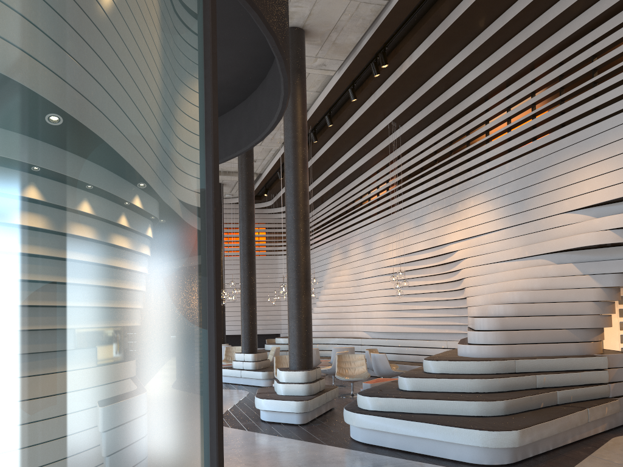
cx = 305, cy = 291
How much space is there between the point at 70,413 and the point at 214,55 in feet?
3.05

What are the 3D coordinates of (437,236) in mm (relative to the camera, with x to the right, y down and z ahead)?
(2686, -1109, 10876)

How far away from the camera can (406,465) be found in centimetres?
533

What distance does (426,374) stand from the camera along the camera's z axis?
6.80 meters

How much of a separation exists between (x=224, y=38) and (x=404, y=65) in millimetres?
7865

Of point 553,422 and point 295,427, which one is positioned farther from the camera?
point 295,427

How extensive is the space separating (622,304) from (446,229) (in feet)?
10.8

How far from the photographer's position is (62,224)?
1045 mm

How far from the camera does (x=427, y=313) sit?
12.2 m

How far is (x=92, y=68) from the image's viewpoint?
1.10m

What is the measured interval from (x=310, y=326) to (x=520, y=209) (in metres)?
3.77

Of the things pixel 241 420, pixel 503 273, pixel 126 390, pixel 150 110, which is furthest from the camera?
pixel 503 273

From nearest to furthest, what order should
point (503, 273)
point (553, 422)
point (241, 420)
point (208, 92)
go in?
point (208, 92) < point (553, 422) < point (241, 420) < point (503, 273)

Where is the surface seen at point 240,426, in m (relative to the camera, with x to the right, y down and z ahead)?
(-0.91, 1.89, 7.50)

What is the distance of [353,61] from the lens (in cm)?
938

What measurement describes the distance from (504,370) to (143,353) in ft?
20.4

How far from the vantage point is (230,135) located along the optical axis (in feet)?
10.4

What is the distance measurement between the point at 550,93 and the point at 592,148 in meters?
1.34

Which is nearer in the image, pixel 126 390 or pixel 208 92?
pixel 126 390

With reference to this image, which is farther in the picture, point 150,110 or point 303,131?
point 303,131

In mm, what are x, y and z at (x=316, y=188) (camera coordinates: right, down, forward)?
(361, -3275, 16996)

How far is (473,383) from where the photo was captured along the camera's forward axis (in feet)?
20.7

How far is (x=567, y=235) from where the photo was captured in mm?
7484
